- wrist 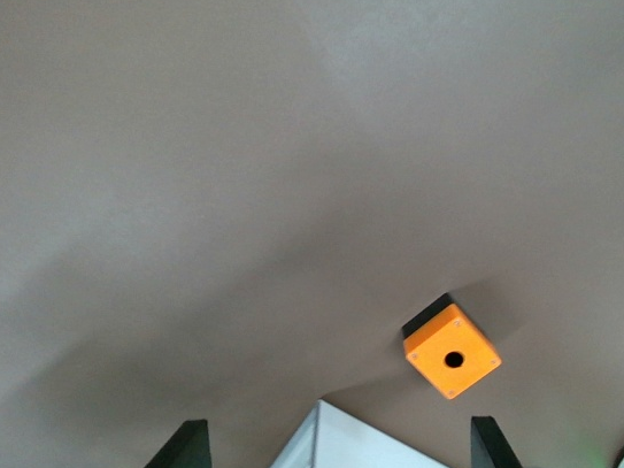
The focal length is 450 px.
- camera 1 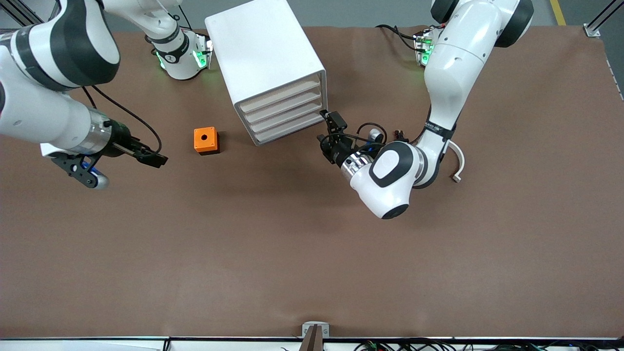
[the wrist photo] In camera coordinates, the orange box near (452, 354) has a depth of 48.3 cm.
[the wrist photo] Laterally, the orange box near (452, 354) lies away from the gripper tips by 10.4 cm to the right.
